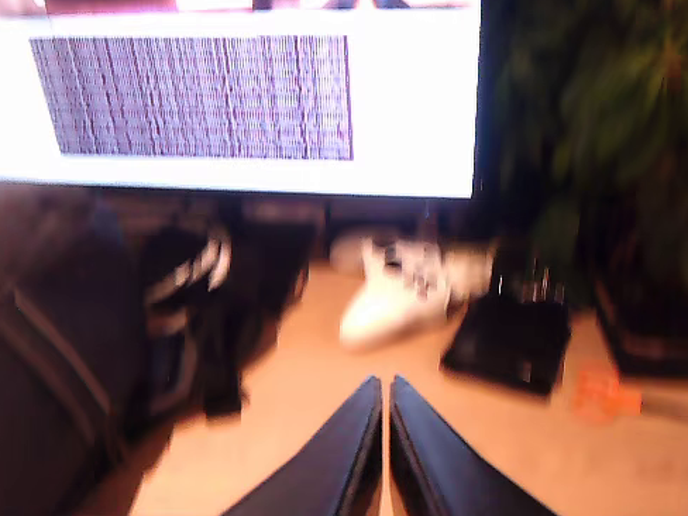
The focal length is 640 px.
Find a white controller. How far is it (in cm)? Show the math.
Pixel: (413, 282)
Edges: (358, 292), (489, 282)
Size in pixels = √((489 − 358)² + (292 − 282)²) = 131 px
Actual size ≈ 12.5 cm
Depth = focal length × actual size / size in pixels = 640 × 12.5 / 131 = 61.1 cm
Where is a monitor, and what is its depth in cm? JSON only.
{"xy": [175, 54], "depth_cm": 52.0}
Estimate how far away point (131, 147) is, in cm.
57.0
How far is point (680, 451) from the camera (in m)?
0.45
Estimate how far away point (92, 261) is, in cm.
45.1
